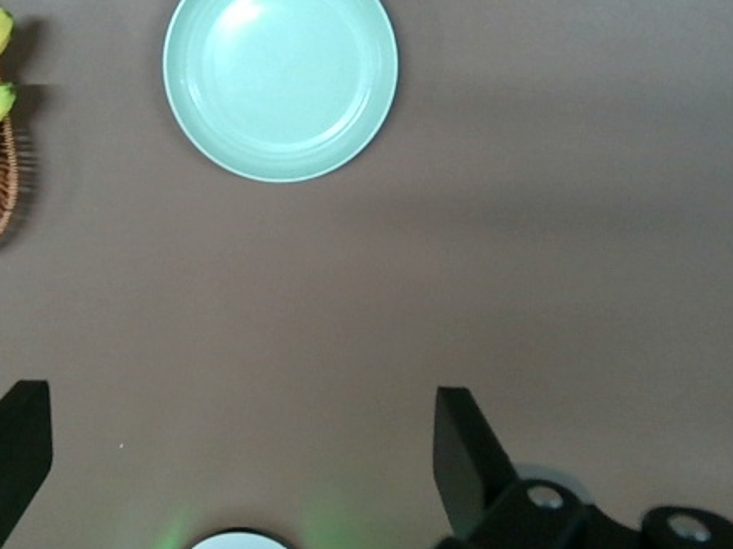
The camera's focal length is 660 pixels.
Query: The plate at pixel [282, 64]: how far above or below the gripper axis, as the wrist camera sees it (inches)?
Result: In the gripper frame, the vertical correction needed to align with the plate at pixel [282, 64] is 4.9 inches up.
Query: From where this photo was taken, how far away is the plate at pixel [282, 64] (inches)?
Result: The plate at pixel [282, 64] appears at a camera distance of 22.6 inches.
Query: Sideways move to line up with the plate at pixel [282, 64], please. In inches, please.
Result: To line the gripper up with the plate at pixel [282, 64], it needs to move 0.3 inches right.
